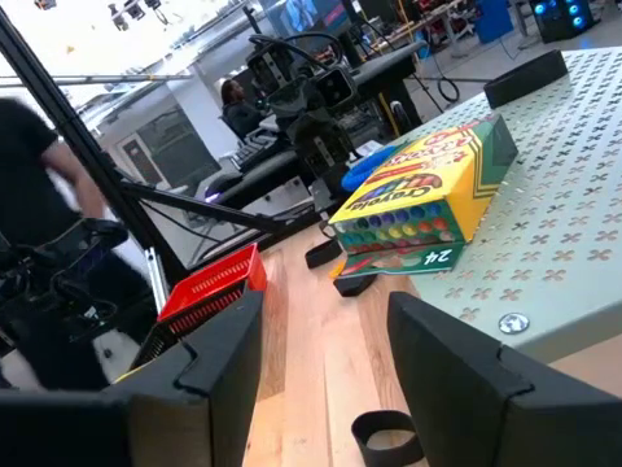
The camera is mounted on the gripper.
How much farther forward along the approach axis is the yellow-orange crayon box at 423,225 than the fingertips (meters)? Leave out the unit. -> 0.102
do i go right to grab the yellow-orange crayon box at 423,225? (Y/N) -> Y.
